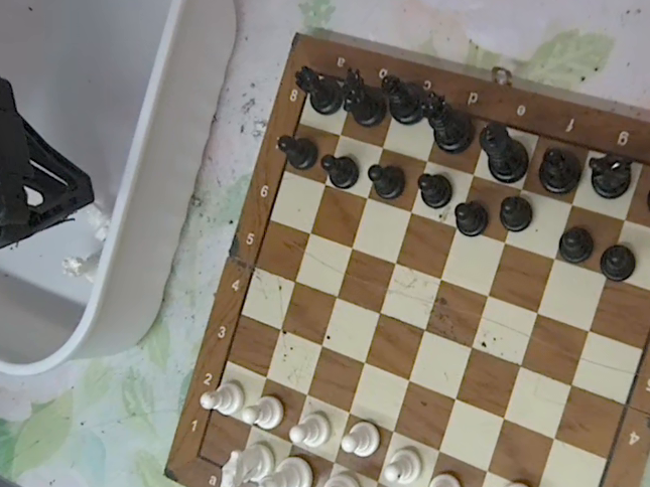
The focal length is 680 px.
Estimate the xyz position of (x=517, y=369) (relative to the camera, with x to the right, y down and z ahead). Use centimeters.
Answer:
(9.3, 5.8, 30.9)

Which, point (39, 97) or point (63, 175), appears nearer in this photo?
point (63, 175)

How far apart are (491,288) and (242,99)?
187 mm

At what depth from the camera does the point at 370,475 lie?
0.334 m

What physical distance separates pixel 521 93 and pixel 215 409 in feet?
0.738

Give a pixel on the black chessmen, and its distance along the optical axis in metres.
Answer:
(450, 128), 0.324 metres

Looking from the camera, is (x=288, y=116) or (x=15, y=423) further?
(x=15, y=423)

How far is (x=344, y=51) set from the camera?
37.7 centimetres

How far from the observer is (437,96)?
0.342m

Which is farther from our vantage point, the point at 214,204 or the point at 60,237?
the point at 60,237

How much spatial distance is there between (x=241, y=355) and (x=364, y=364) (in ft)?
0.237

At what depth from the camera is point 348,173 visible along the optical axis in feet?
1.175

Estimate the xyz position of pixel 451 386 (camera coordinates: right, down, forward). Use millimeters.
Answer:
(63, 67, 322)

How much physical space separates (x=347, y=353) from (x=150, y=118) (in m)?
0.145

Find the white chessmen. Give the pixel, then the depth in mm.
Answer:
(395, 469), 309 mm

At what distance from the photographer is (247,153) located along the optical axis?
0.413 m

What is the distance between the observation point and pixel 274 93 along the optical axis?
0.410 meters

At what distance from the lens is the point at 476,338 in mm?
320

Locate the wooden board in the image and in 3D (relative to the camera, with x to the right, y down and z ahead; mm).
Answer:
[466,341], at (70, 46, 323)

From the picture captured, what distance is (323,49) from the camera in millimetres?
382
